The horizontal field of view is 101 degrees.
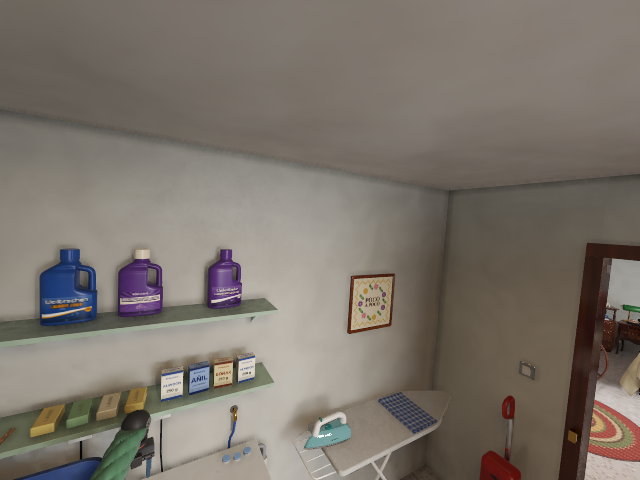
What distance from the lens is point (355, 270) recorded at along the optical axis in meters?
1.831

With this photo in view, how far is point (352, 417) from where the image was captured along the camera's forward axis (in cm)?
172.3

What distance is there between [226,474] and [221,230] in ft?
4.004

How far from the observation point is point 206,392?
1.246 metres

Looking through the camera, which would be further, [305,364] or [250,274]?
[305,364]

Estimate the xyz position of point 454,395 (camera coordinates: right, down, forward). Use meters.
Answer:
(1.106, 1.279, 2.178)

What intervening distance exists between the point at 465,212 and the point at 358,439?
1.777 metres

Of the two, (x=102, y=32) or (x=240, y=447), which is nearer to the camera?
(x=102, y=32)

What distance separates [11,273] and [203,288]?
27.05 inches

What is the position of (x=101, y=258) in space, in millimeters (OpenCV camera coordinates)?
(-943, 80, 1142)

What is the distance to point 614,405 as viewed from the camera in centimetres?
343.3

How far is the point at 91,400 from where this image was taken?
110.0cm

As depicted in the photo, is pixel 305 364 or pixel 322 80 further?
pixel 305 364

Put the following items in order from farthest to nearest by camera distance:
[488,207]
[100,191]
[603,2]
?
1. [488,207]
2. [100,191]
3. [603,2]

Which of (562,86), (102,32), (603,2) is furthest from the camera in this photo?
(562,86)

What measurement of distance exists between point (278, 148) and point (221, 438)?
158.7 centimetres

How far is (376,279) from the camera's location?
1.912 m

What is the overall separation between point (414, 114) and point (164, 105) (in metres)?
0.786

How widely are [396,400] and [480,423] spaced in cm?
69.7

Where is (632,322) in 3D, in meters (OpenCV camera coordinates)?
(5.711, 1.508, 4.839)

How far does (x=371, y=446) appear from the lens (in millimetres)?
1504

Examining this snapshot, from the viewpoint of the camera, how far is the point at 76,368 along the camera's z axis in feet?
3.710

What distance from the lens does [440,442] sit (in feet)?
7.476
